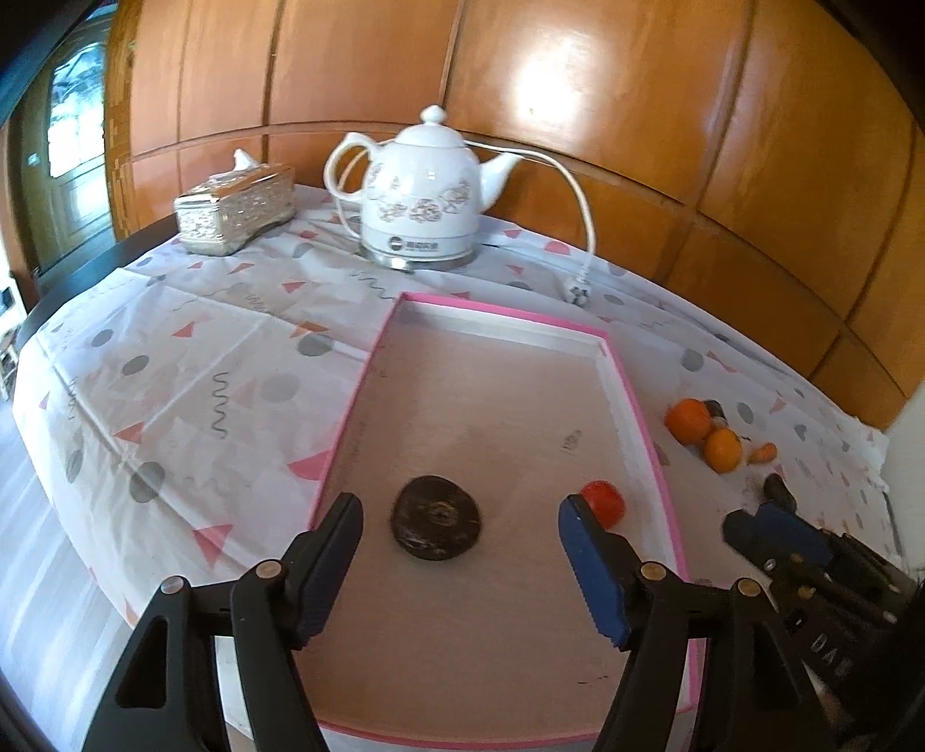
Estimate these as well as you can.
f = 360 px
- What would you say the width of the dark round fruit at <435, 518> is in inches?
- about 1.6 in
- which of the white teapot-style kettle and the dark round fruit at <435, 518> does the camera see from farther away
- the white teapot-style kettle
